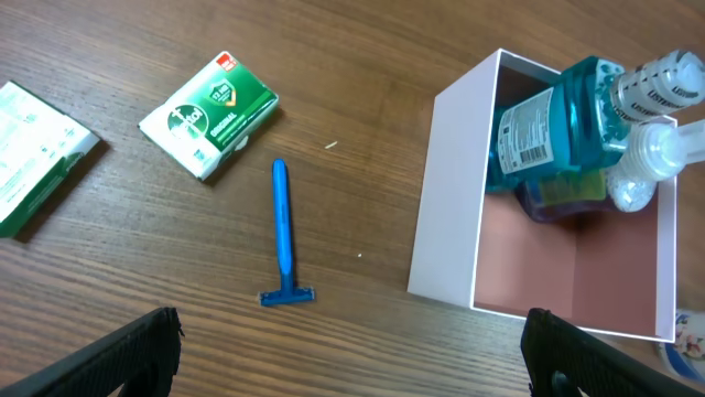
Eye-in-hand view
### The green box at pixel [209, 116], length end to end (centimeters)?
Around 8.6 cm

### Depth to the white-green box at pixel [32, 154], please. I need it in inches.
Around 8.9 in

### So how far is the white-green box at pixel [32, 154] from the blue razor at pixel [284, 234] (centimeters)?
Around 16.9 cm

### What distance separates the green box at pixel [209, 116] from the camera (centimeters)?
Around 25.9 cm

